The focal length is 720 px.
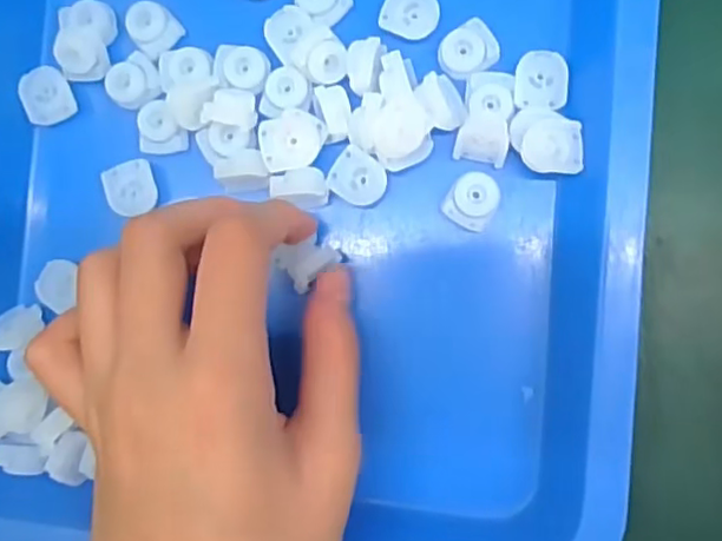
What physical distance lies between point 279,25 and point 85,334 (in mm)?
116

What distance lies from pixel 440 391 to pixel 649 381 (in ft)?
0.220

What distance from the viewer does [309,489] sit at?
0.645 ft

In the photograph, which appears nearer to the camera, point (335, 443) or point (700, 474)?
point (335, 443)

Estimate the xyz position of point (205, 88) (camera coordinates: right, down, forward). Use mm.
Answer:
(-52, -61, 237)

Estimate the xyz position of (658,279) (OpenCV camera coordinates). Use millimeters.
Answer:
(96, 3, 237)

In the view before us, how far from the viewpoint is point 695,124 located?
0.239 m

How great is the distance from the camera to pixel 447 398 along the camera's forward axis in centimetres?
24.1

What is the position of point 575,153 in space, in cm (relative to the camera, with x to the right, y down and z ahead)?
(6.5, -3.6, 22.3)

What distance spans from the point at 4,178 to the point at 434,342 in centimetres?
15.8

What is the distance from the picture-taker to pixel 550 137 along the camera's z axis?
0.733 feet

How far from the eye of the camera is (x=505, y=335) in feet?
0.790

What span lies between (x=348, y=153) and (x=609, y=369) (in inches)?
4.06

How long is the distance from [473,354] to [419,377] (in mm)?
20

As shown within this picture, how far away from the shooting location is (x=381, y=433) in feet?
0.786

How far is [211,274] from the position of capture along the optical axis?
0.193 meters

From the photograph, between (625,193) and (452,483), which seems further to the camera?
(452,483)

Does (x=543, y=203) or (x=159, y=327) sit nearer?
(x=159, y=327)

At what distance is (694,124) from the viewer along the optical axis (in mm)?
239

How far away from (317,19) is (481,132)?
6.7 centimetres

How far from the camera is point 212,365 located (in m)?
0.180
